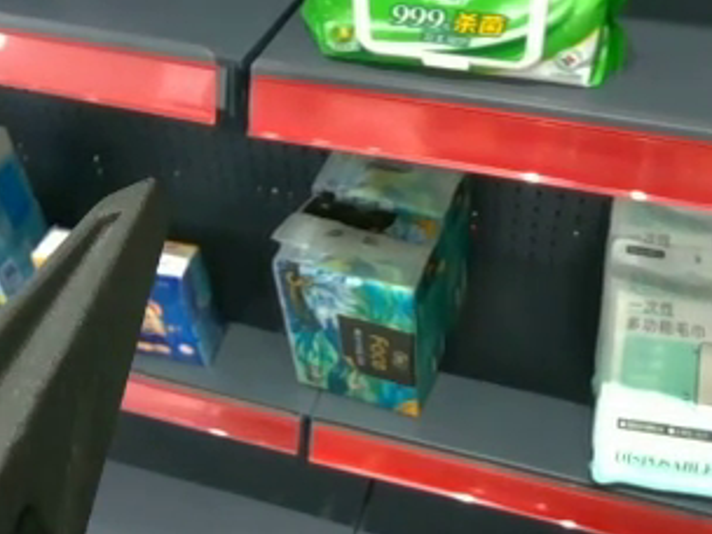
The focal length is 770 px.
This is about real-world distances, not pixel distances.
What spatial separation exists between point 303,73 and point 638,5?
0.26 meters

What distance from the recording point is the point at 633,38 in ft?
1.67

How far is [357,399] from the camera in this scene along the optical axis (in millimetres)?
764

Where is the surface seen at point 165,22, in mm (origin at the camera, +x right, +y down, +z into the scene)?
(-128, -165, 524)

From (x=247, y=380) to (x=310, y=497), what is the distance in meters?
0.34

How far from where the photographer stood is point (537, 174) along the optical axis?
1.507ft

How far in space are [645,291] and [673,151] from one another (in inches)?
12.33

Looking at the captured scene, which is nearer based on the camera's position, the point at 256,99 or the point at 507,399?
the point at 256,99

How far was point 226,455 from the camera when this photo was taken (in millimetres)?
1099

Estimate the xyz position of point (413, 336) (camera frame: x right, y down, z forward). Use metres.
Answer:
(0.051, 0.060, 0.669)

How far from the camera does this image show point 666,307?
0.71 metres

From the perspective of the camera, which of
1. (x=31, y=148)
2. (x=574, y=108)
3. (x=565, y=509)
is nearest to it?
(x=574, y=108)

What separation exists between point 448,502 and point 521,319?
348 millimetres

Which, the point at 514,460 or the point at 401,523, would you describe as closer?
the point at 514,460

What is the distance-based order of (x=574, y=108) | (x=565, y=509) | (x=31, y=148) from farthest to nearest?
(x=31, y=148)
(x=565, y=509)
(x=574, y=108)

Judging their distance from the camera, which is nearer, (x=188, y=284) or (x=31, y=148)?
(x=188, y=284)

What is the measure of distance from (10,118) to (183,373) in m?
0.37

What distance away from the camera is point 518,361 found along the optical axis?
797 mm

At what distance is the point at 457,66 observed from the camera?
0.47m

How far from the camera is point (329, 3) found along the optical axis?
1.520 feet

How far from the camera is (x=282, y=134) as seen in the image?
49.4 centimetres

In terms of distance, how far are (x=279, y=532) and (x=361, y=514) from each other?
110 mm

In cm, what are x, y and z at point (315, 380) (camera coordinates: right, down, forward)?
(-3.8, 11.2, 76.5)
